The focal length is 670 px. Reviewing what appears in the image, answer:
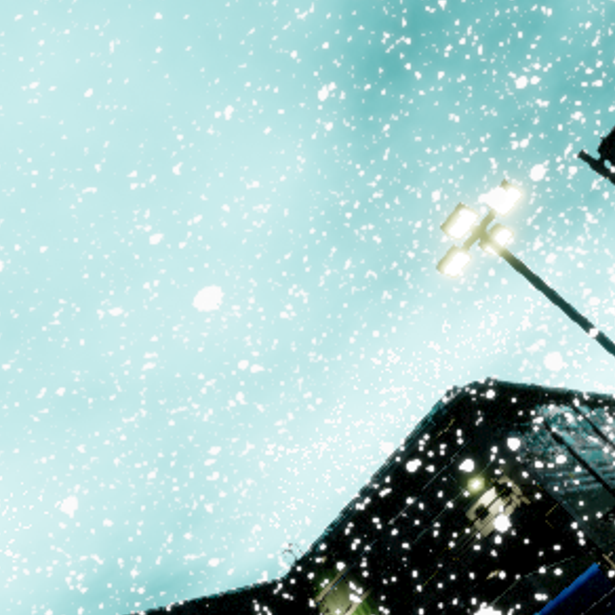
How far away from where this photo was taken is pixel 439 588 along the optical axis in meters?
29.5

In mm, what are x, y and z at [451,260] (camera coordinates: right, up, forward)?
(3346, 997, 15654)

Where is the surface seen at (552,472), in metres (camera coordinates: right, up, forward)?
(12.35, -8.45, 33.12)

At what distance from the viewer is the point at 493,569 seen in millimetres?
31316

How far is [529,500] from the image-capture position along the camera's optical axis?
30530 mm

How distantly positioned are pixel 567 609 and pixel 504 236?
8.44 meters

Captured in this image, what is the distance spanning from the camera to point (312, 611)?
38080mm

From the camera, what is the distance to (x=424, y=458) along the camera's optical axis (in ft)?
114

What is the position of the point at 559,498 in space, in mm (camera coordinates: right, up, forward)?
(11615, -8909, 30272)

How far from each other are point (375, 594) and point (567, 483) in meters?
11.7

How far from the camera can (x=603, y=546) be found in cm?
2867

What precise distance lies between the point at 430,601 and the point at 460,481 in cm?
623

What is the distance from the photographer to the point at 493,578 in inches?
1160

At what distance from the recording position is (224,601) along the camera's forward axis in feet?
117

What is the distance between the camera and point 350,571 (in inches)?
1447
